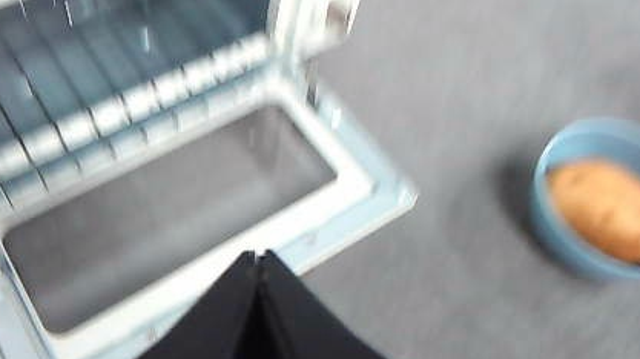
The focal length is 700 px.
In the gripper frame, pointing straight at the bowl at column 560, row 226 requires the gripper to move down.
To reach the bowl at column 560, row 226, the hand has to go right.
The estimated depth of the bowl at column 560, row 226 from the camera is 0.495 metres.
